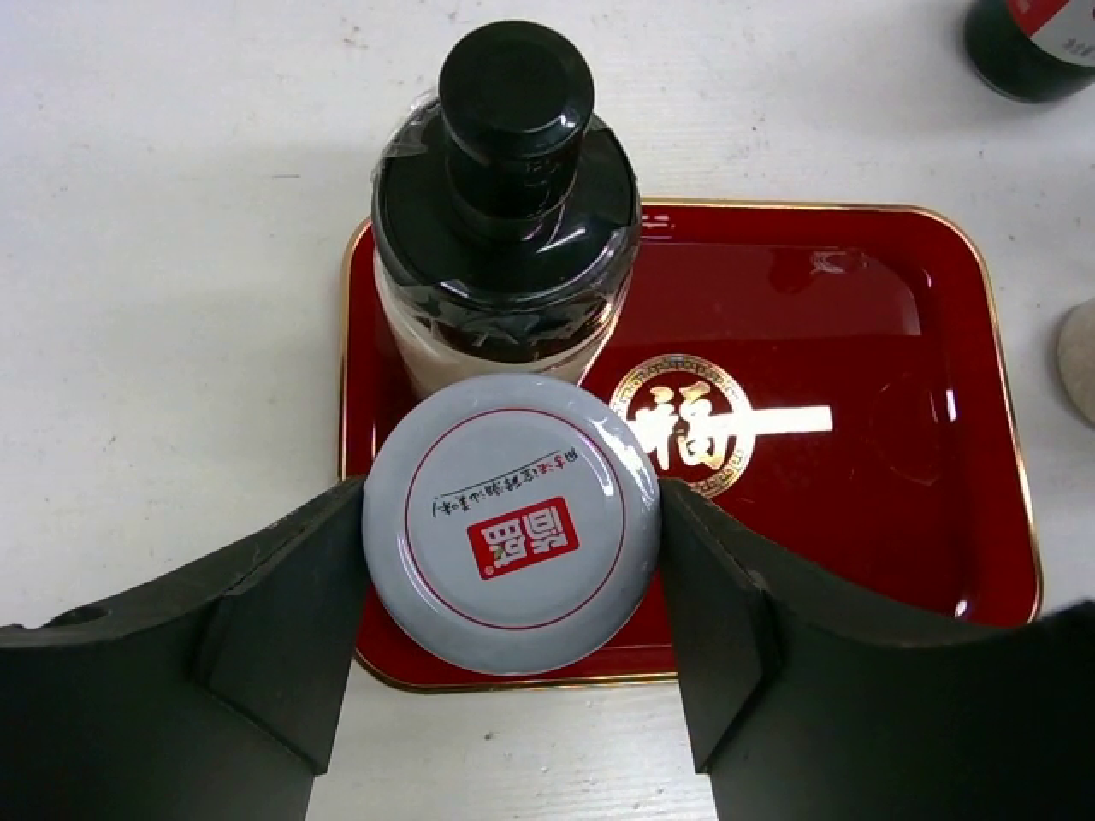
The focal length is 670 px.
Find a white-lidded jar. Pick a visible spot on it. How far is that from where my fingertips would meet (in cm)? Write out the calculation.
Where the fingertips would meet: pixel (513, 494), depth ≈ 14.9 cm
White-lidded jar: pixel (510, 522), depth ≈ 12.5 cm
Ahead = object depth - fingertip depth = 12.5 - 14.9 = -2.4 cm
Right of the fingertips ≈ 0.0 cm
Down from the fingertips ≈ 0.3 cm
Straight-line distance = sqrt(ahead^2 + right^2 + down^2) = sqrt((-2.4)^2 + 0.0^2 + 0.3^2) = 2.4 cm
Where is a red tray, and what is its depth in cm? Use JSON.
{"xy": [822, 478], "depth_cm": 24.9}
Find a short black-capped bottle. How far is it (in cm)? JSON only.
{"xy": [509, 206], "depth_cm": 11.9}
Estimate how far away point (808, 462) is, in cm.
24.9
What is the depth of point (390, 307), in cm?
15.8
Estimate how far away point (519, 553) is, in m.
0.124
